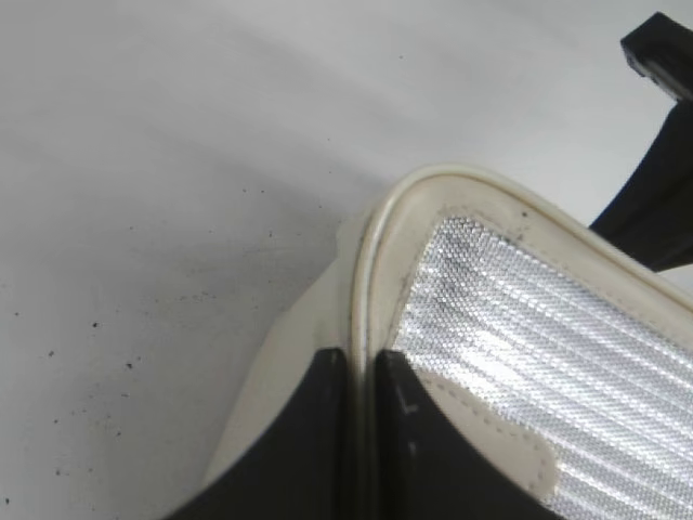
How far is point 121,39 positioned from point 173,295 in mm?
148

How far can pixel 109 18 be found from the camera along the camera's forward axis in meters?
0.300

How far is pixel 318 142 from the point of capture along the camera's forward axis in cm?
31.2

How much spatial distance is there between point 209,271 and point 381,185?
111mm

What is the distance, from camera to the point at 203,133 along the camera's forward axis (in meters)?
0.295

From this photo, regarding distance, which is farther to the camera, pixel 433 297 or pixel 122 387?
pixel 122 387

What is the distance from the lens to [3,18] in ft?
0.932

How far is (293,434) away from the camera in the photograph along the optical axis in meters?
0.082

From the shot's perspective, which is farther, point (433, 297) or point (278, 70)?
point (278, 70)

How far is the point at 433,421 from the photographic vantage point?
0.086m

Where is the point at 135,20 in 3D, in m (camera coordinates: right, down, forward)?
(-0.119, -0.126, 0.304)

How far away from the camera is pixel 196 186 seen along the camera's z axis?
28.5 cm

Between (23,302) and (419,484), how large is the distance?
0.238 meters

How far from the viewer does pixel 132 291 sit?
26.1cm

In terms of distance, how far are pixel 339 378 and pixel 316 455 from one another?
0.026m

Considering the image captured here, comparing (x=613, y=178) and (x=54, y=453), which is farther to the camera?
(x=613, y=178)

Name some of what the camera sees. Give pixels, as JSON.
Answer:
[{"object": "mesh", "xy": [563, 336]}, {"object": "rim piping", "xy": [374, 245]}]

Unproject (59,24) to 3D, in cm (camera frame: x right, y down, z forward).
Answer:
(-15.6, -11.8, 29.1)
